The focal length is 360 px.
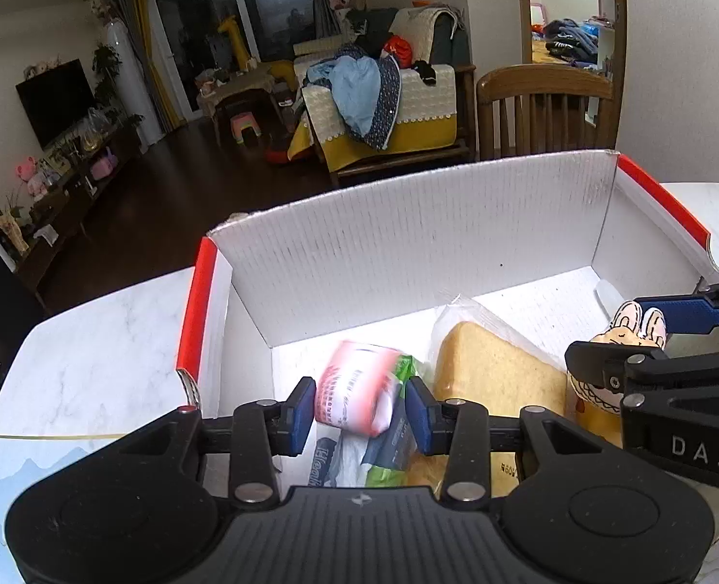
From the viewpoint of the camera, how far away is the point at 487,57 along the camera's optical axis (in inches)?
56.60

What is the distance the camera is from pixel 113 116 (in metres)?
2.893

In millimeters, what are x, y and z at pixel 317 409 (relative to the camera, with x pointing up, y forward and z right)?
(-47, 138, -17)

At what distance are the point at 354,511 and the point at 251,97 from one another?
3180 mm

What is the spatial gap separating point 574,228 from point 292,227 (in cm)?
19.8

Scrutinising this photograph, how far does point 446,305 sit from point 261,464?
0.208 meters

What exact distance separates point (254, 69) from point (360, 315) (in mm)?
3797

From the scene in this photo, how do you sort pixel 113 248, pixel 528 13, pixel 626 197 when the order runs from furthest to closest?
pixel 113 248 → pixel 528 13 → pixel 626 197

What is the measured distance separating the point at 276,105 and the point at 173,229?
4.649ft

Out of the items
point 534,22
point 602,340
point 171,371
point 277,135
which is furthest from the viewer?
point 534,22

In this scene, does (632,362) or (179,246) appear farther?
(179,246)

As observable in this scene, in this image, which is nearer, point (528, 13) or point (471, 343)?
point (471, 343)

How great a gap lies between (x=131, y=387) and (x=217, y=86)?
3319 mm

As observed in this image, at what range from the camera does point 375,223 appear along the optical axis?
204 millimetres

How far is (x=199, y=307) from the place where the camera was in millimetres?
155

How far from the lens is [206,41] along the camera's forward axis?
10.584 ft

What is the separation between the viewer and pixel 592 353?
0.120 meters

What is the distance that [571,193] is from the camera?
0.208 meters

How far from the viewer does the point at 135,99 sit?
3133 mm

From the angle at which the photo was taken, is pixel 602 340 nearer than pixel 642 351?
No

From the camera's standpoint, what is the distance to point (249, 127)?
281.4 cm

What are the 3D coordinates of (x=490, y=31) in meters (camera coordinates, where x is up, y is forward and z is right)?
(1.265, 1.335, 0.634)

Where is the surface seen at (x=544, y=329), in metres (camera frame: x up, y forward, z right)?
(-0.026, 0.231, 0.130)
